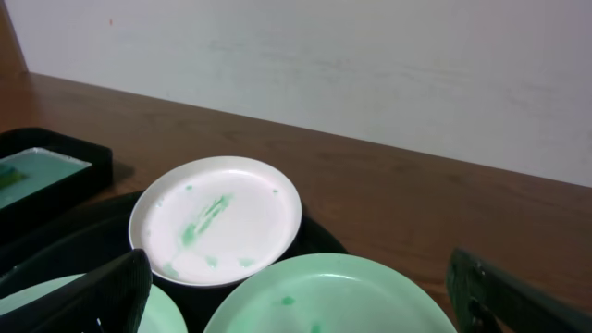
(1) The black tray at (83,250) sits on which side of the fingers, left or right?
Solution: left
(2) Along the approach axis only, how far from the fingertips to the black tray at (83,250)? Measure in metres. Just the number.
Solution: 0.169
(3) If the end effector travels 0.4 m straight along where it's pointed, does it stop short of the plate at (216,214)? Return a boolean.
Solution: false
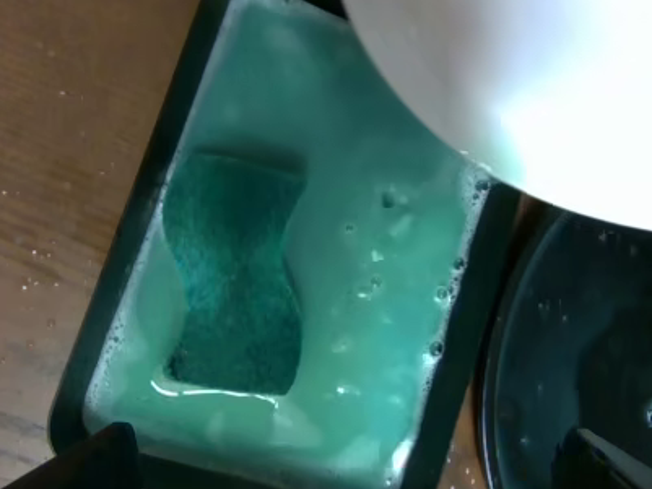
(4) The green sponge at (231,200) sits on which side of the fingers, left or right?
Solution: left
(5) Along the approach axis only, how far from the fingertips to the green sponge at (231,200)? Measure in metres. Just the number.
Solution: 0.174
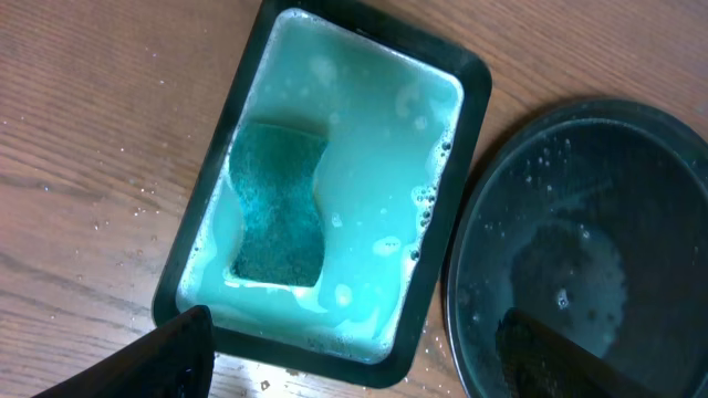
(6) The green sponge at (277,153) sits on which side of the fingers, left or right?
Solution: left
(7) Along the approach axis only, how far from the fingertips to the green sponge at (277,153)? Measure in metres. Just the number.
Solution: 0.175
